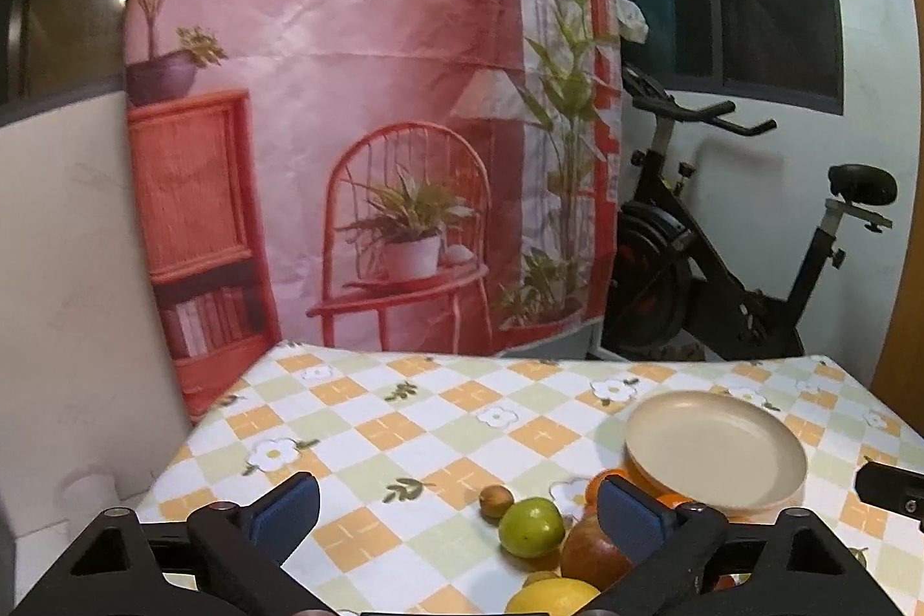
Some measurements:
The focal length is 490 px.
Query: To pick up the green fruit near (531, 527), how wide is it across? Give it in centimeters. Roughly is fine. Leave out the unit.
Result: 5
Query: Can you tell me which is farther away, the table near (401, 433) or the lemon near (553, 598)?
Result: table
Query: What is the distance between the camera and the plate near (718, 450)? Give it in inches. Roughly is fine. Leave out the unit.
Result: 17
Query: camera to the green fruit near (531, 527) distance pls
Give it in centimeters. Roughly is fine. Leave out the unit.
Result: 33
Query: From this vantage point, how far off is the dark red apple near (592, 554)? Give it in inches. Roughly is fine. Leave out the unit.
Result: 11
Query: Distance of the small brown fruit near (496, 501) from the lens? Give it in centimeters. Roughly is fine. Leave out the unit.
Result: 38
